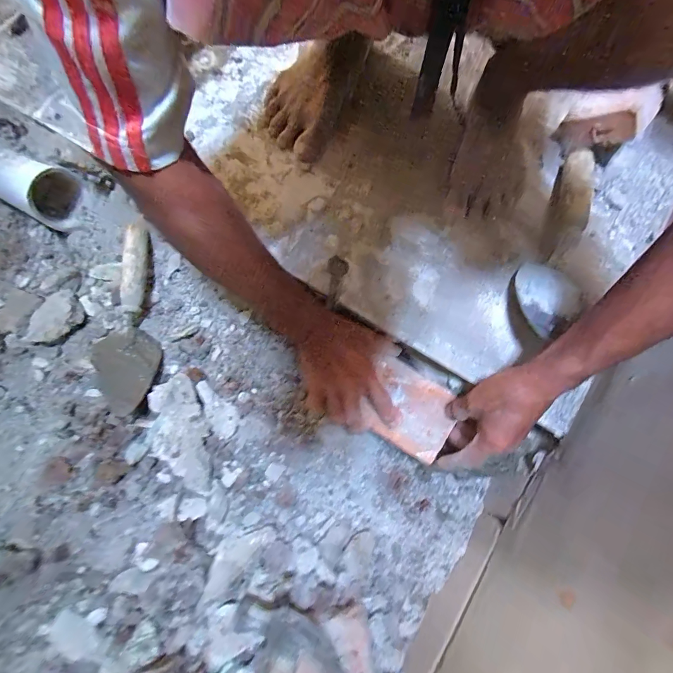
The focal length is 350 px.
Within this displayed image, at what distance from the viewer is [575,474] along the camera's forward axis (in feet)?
1.131

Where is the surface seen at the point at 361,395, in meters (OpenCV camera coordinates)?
(0.029, 0.068, 0.406)

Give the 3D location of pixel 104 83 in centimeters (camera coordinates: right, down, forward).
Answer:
(-14.0, -15.3, 21.2)

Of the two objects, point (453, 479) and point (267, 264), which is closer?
point (267, 264)

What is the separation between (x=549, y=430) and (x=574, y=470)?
0.080 meters

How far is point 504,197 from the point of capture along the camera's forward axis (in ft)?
1.520

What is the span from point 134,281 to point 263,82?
0.340m

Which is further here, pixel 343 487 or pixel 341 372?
pixel 343 487

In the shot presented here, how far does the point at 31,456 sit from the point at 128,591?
22.0cm

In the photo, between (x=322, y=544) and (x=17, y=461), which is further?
(x=17, y=461)

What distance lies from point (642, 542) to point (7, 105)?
0.843 meters

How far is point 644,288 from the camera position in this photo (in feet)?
0.900

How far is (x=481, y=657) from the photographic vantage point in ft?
1.020

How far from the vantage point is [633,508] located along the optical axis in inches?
10.64

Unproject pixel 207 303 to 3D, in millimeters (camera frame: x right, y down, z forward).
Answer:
(-189, -49, 513)

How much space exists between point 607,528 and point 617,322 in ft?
0.541

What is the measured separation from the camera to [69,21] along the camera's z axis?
18.9cm

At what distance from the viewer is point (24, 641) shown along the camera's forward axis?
0.417 meters

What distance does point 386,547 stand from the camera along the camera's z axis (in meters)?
0.444

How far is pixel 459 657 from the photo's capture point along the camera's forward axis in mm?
334

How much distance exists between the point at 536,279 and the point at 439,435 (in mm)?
222

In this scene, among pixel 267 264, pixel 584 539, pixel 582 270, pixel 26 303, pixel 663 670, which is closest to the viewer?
pixel 663 670

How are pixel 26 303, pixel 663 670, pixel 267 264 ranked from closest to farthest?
pixel 663 670 < pixel 267 264 < pixel 26 303
